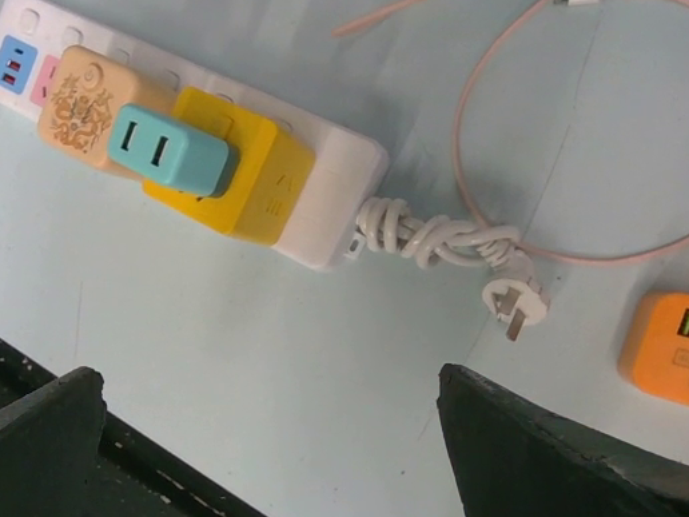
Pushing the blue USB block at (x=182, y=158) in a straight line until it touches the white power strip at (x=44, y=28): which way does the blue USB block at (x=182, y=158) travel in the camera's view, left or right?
Left.

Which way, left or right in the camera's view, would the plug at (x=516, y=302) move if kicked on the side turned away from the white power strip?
Left.

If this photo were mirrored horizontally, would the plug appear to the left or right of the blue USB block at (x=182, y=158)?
Left.

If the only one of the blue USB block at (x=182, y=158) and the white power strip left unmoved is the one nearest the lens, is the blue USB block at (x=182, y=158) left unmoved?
Yes.

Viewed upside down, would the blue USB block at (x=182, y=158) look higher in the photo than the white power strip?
Yes.

